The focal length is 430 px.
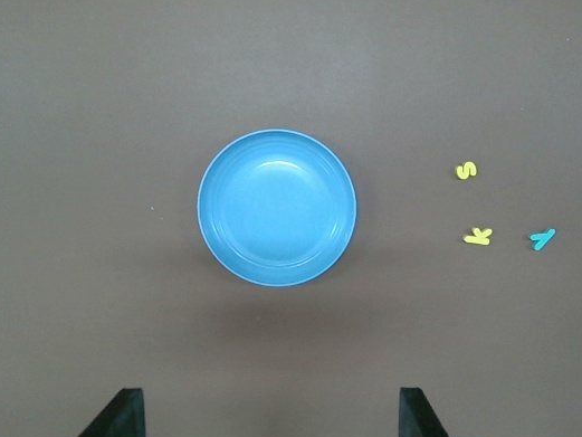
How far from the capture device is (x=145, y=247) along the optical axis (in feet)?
1.878

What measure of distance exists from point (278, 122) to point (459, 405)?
0.466 m

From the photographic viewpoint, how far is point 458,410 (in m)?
0.600

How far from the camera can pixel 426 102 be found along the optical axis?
21.24 inches

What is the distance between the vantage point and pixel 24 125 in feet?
1.808

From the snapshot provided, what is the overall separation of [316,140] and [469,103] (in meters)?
0.196

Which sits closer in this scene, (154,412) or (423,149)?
(423,149)

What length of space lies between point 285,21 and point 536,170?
0.368 metres

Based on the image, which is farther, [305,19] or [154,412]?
[154,412]

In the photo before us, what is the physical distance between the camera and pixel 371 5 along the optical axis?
524 millimetres

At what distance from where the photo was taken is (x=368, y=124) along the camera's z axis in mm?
545

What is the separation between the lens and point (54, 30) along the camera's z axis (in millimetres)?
534

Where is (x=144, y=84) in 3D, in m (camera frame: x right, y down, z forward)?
(-0.180, -0.165, 0.542)

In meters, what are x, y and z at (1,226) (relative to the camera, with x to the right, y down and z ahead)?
(-0.379, 0.010, 0.571)

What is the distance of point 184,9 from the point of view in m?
0.528

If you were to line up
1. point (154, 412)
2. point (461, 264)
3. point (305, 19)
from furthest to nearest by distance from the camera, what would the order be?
point (154, 412), point (461, 264), point (305, 19)

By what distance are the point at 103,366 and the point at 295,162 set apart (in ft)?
1.270

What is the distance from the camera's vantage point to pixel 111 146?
554 millimetres

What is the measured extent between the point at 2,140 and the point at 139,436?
0.543 meters

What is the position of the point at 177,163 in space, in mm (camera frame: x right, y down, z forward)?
(-144, -69, 555)

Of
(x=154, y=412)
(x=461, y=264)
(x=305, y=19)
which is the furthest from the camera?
(x=154, y=412)

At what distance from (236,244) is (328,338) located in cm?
18.1

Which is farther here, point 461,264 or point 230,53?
point 461,264
